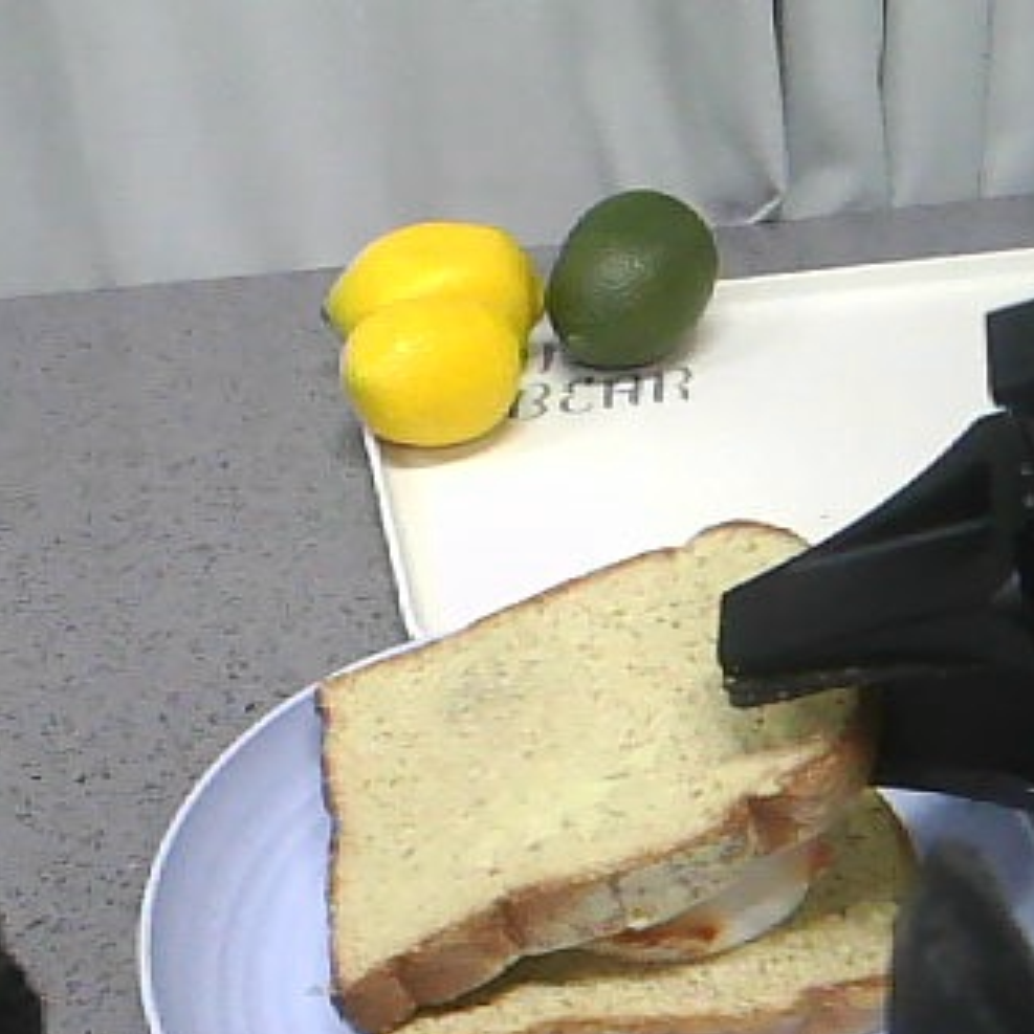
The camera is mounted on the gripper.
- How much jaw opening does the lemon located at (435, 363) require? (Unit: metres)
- 0.068 metres
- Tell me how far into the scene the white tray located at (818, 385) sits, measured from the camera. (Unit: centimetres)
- 64.3 centimetres
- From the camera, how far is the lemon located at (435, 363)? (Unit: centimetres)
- 57.5 centimetres
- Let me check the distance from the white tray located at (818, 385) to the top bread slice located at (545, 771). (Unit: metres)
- 0.340 metres
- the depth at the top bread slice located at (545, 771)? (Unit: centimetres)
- 36.1 centimetres
